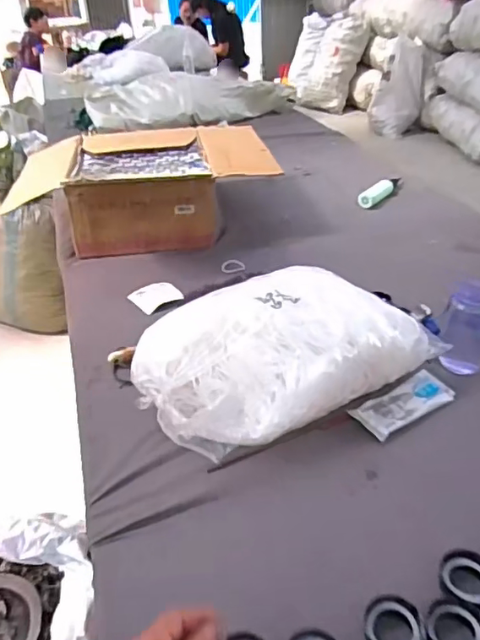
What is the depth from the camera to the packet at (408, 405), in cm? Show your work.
Edge pixels: (363, 427), (443, 382)
Actual size across the line of sight ≈ 15.9 cm
Size in the image = √((443 − 363)² + (427 − 382)²) = 92 px
Focal length ≈ 540 px
Distance from the camera = focal length × actual size / size in the image = 540 × 15.9 / 92 = 93.3 cm
